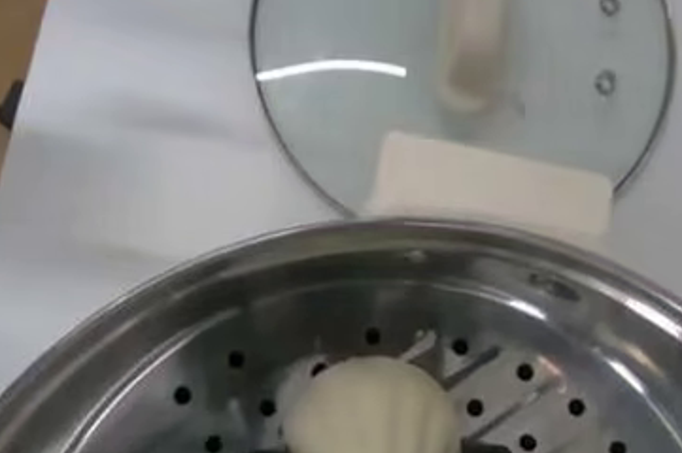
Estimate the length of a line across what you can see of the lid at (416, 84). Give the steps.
Real size ≈ 27.1 cm
Edges: (257, 84), (669, 84)
Size in the image = 669 − 257 = 412 px
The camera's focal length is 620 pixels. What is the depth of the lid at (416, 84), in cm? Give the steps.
Depth = focal length × real size / size in the image = 620 × 27.1 / 412 = 40.8 cm
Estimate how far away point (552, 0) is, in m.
0.414
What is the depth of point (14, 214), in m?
0.399
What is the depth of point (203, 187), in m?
0.401
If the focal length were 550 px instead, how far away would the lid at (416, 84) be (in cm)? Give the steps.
Depth = focal length × real size / size in the image = 550 × 27.1 / 412 = 36.2 cm
